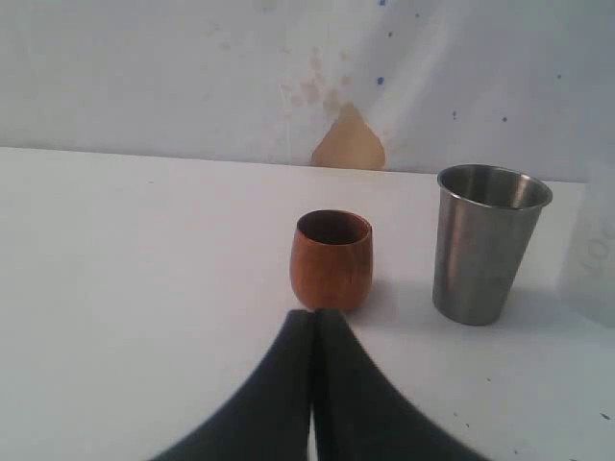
how much farther point x=325, y=197 is than point x=471, y=439 = 13 inches
3D distance between the wooden cup at pixel x=332, y=260 and point x=325, y=197 = 10 inches
which nearer point x=29, y=36 vs the wooden cup at pixel x=332, y=260 = the wooden cup at pixel x=332, y=260
